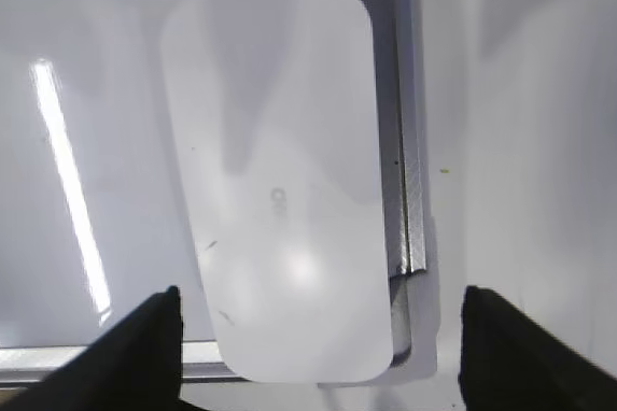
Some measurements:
Counting only the direction the gripper points, the eraser at x=278, y=181 is ahead of the jaw tips by 0.045 m.
The lateral move that lines the hand up with the eraser at x=278, y=181 is 0.011 m left.
To bring the jaws onto the eraser at x=278, y=181 vertically in the wrist view, the gripper should travel 0.018 m up.
